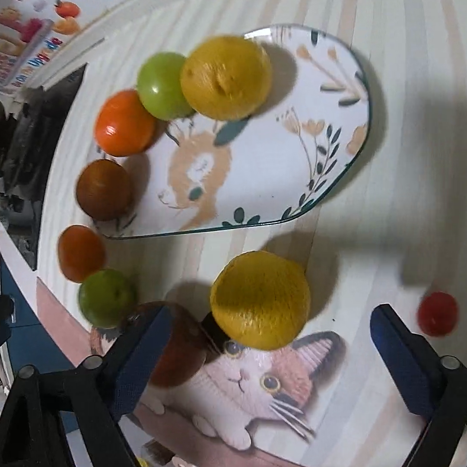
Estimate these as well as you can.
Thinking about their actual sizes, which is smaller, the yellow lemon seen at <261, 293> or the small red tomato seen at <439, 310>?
The small red tomato.
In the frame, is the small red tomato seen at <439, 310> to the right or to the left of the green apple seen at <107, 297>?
Right.
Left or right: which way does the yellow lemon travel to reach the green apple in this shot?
Left.
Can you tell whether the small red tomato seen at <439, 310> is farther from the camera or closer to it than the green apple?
Closer.
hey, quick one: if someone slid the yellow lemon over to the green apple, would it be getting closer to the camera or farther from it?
Farther.
